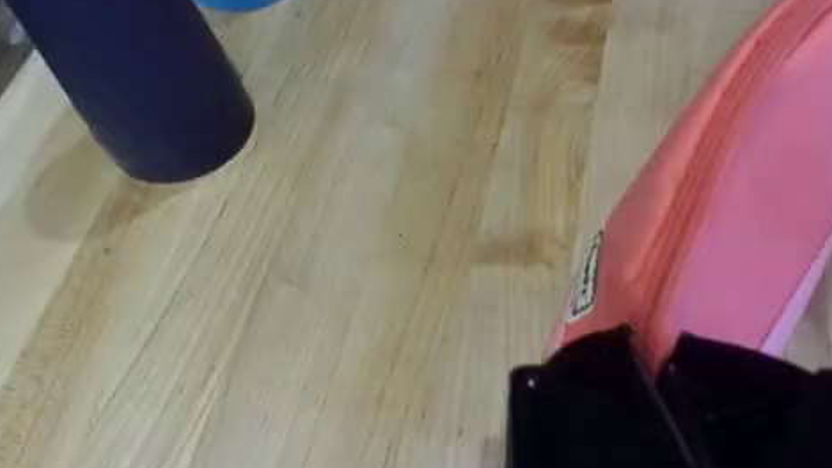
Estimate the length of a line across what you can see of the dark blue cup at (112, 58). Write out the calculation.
Actual size ≈ 6.7 cm
Edges: (64, 90), (195, 5)
Size in pixels = sqrt((195 - 64)^2 + (90 - 5)^2) = 156 px
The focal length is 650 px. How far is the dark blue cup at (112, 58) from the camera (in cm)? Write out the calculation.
Depth = focal length * actual size / size in pixels = 650 * 6.7 / 156 = 27.9 cm
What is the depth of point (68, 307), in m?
0.291
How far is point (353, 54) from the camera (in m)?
0.361
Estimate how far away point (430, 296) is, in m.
0.292
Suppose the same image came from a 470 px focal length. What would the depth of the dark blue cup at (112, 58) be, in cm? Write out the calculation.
Depth = focal length * actual size / size in pixels = 470 * 6.7 / 156 = 20.2 cm
